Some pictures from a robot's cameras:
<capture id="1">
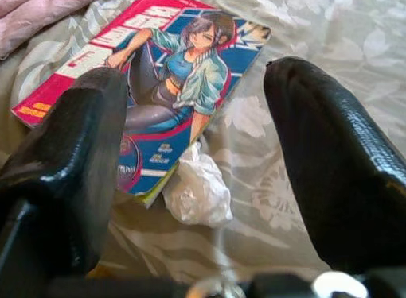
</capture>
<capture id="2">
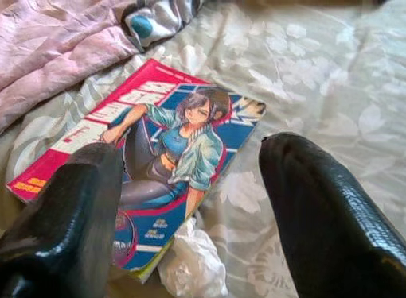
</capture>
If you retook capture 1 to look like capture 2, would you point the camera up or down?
Up
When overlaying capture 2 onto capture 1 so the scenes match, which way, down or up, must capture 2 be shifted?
Up
